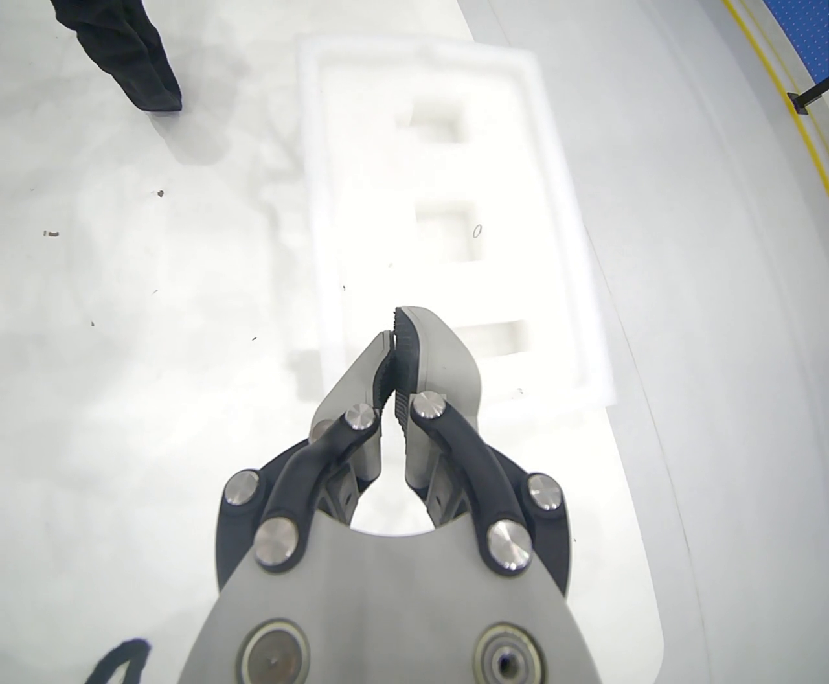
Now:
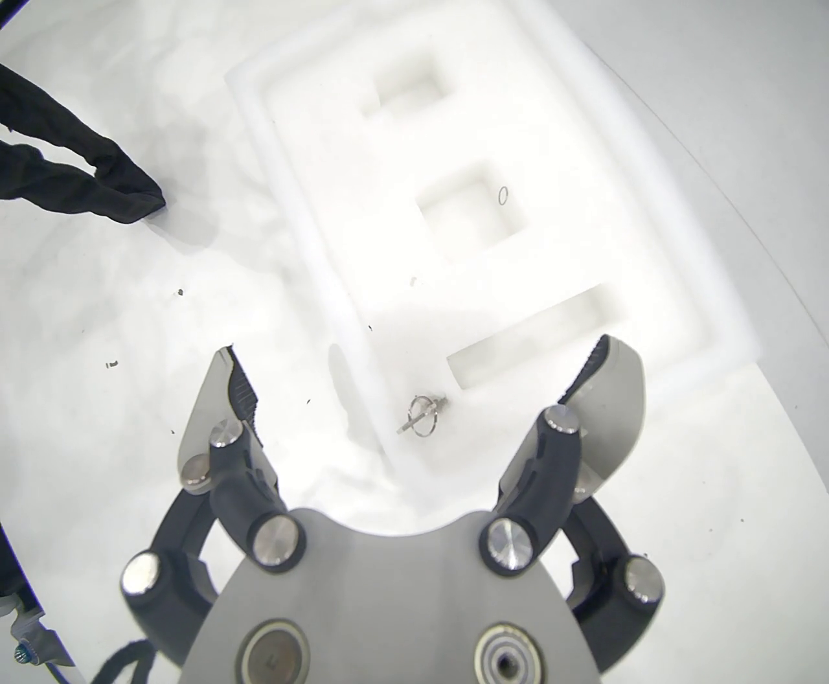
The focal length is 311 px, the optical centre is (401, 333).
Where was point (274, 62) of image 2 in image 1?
[340, 49]
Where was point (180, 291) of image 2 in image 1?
[160, 193]
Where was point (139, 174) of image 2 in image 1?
[169, 72]
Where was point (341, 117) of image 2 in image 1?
[378, 119]
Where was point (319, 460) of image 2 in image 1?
[244, 394]
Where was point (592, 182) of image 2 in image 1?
[537, 248]
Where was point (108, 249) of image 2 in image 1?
[98, 124]
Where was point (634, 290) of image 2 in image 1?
[541, 332]
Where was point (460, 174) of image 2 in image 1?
[452, 203]
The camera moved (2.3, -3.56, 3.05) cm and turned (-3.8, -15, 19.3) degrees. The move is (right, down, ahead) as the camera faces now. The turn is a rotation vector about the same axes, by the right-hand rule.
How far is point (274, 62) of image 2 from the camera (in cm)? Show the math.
Match in image 1: (340, 49)
Lens distortion: too large to triangulate
Estimated depth ≈ 19.4 cm
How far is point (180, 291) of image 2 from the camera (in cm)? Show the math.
Match in image 1: (160, 193)
Lens distortion: too large to triangulate
Estimated depth ≈ 23.6 cm
